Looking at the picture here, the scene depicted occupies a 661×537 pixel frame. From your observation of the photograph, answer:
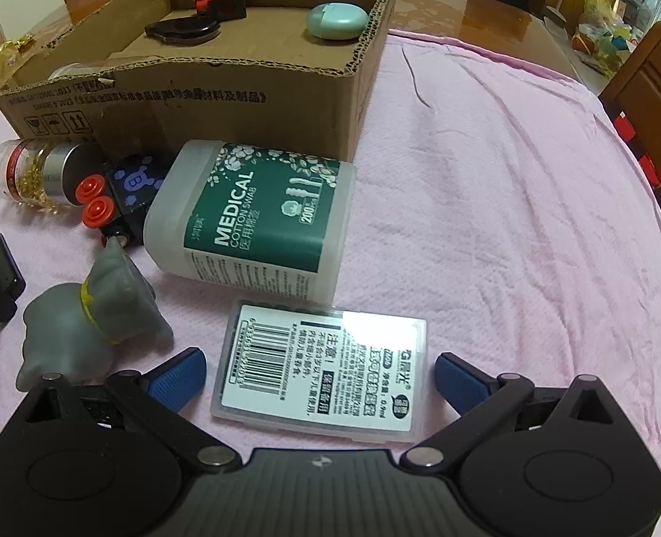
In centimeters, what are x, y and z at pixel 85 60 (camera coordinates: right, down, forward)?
(-21.0, -18.1, 21.1)

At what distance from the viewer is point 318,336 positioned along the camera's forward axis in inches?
5.78

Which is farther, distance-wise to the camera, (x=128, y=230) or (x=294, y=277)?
(x=128, y=230)

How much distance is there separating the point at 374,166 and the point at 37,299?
193 mm

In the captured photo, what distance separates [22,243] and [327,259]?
20.8cm

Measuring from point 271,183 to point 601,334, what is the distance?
190 mm

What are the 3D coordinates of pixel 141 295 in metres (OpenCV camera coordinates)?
(-0.073, 0.010, 0.122)

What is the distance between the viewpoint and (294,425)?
0.131 metres

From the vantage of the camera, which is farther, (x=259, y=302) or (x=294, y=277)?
(x=259, y=302)

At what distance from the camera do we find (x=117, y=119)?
154 millimetres

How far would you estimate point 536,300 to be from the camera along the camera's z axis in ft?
0.531

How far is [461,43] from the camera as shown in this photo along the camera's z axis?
0.918 ft

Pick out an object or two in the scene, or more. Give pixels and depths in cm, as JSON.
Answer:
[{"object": "barcode label", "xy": [322, 373], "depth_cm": 14.0}, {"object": "cotton swab box", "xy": [258, 217], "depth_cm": 13.3}]

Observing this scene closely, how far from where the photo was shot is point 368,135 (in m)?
0.212

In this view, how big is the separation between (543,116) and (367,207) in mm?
192

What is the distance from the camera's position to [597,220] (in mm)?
189

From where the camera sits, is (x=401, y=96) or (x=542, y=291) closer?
(x=542, y=291)

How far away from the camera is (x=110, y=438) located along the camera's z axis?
57mm
